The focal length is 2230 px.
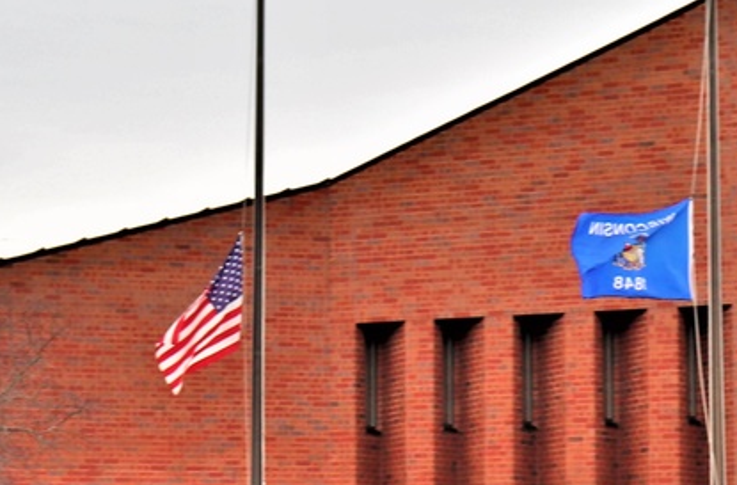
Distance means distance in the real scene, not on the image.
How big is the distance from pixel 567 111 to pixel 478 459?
6179 mm

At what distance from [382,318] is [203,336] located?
26.9 feet

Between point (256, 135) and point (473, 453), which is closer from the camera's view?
point (256, 135)

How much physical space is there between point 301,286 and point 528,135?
16.4 ft

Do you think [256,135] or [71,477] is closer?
[256,135]

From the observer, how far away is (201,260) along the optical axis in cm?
3975

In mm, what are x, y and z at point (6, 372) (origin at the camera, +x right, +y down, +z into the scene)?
(-6057, 2173, 37576)

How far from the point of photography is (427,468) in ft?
127

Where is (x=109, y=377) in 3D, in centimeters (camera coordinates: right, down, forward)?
(-452, 236, 3907)

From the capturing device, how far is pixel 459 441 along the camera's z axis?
39082 millimetres

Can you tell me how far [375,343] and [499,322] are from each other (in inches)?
118

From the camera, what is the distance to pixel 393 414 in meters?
39.6

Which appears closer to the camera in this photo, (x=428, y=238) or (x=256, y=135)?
(x=256, y=135)

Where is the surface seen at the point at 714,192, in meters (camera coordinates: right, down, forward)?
(4.17, -0.60, 26.77)

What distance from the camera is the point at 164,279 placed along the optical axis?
39579mm

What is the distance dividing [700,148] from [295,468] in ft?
30.3

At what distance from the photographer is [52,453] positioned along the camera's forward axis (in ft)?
127

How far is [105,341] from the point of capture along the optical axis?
128ft

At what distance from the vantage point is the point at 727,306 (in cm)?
3643

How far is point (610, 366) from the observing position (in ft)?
126

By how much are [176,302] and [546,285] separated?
6.65m
